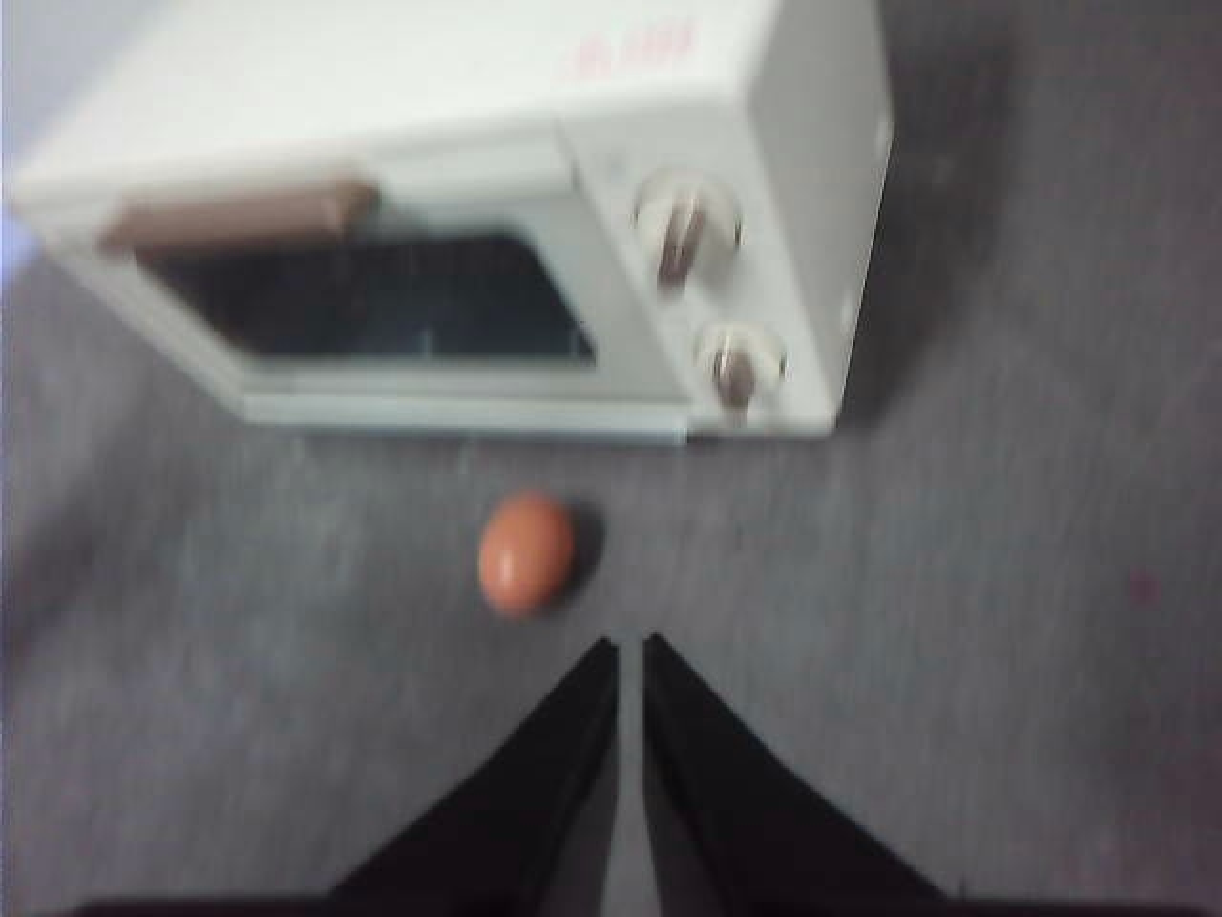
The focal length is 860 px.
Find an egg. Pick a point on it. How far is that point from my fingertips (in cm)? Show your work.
Where the fingertips would meet: pixel (633, 662), depth ≈ 12.3 cm
Egg: pixel (527, 533), depth ≈ 38.9 cm
Ahead = object depth − fingertip depth = 38.9 − 12.3 = 26.6 cm
Right of the fingertips ≈ -4.5 cm
Down from the fingertips ≈ 0.6 cm
Total distance = √(ahead² + right² + down²) = √(26.6² + (-4.5)² + 0.6²) = 27.0 cm
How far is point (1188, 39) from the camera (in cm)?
47.5
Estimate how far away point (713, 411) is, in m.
0.38
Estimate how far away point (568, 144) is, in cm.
27.5
